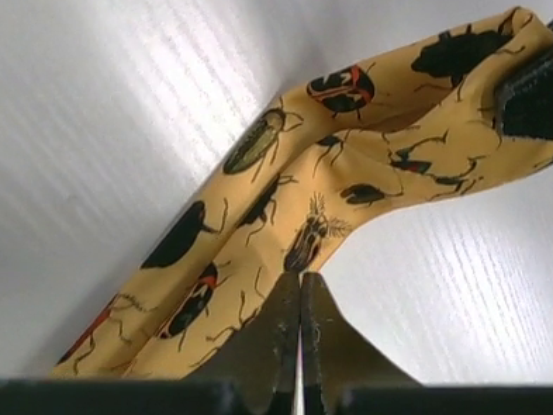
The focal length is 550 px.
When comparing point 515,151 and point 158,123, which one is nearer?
point 515,151

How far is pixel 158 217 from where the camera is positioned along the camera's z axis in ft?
0.518

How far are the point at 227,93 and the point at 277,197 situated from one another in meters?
0.033

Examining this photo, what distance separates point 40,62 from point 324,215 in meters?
0.088

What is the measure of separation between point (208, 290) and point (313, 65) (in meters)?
0.076

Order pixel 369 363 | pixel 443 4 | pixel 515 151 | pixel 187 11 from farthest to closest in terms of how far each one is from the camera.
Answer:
1. pixel 443 4
2. pixel 187 11
3. pixel 515 151
4. pixel 369 363

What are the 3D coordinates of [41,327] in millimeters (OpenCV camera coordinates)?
(-63, 32, 149)

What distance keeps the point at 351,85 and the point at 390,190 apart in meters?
0.032

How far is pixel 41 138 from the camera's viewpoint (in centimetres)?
14.0

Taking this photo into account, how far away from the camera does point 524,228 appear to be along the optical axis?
0.234 m

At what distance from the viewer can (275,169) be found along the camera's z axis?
165 mm

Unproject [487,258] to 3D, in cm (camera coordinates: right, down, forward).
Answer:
(8.9, 2.1, 22.6)

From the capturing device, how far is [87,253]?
0.496ft

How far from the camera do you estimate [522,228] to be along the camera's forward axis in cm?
23.3

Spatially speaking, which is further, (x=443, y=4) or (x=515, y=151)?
(x=443, y=4)

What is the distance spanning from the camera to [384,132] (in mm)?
146

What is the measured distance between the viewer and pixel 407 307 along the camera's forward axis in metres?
0.210

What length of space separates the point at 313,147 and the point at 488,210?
3.82 inches

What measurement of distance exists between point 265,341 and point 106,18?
0.094 m

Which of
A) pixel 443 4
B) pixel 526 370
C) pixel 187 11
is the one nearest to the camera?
pixel 187 11

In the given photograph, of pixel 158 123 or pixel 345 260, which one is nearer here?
pixel 158 123

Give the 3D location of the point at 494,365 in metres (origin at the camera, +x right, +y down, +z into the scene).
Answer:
(0.099, 0.072, 0.243)

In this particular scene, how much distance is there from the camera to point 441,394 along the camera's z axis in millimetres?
33
